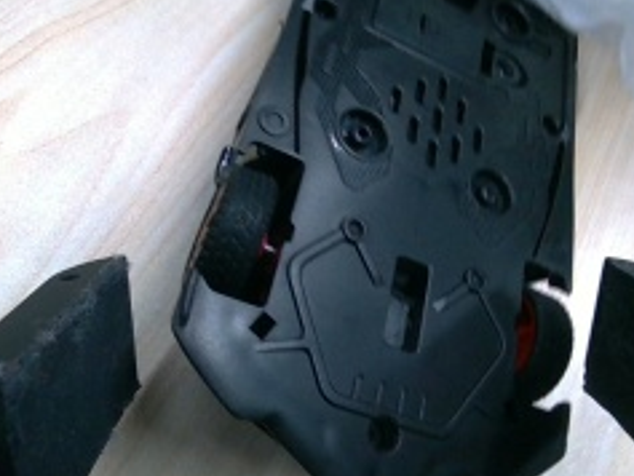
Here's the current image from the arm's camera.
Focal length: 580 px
Query: In image coordinates, must the wheel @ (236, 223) move up or down to reach the black toy car? Answer in JSON.
Result: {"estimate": "down"}
Query: Looking at the picture, would you say the wheel is left or right of the black toy car? Answer in JSON.
Result: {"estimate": "left"}
